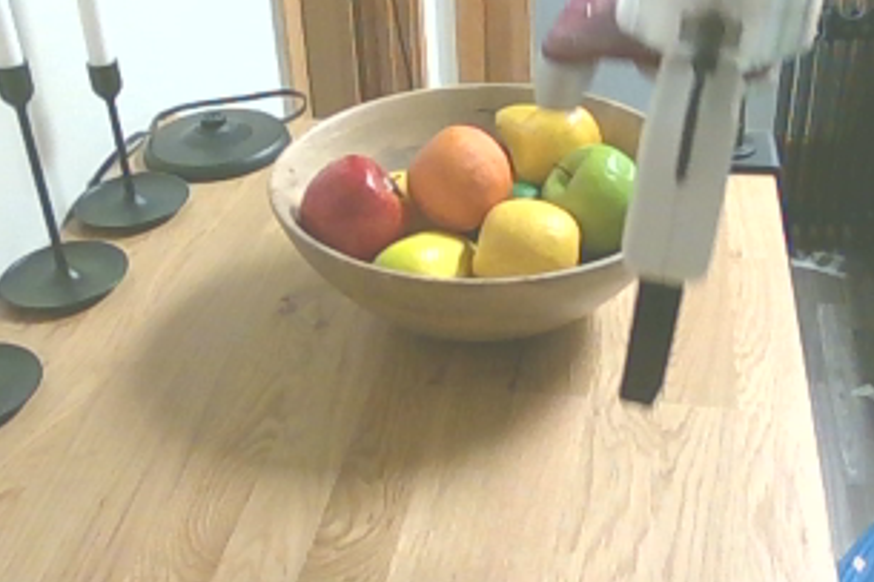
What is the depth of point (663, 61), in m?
0.477
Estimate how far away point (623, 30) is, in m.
0.488
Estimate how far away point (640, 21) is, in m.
0.474
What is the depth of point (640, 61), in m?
0.500
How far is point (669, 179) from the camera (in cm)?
43.4
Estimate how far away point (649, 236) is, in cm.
44.4
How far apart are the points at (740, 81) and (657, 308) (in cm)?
10.9
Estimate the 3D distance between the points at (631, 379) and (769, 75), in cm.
15.6
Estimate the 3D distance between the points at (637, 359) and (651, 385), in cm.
1.7
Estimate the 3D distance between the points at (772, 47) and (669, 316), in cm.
12.7
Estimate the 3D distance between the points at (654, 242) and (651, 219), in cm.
1.0
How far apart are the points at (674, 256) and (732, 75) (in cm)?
8.0
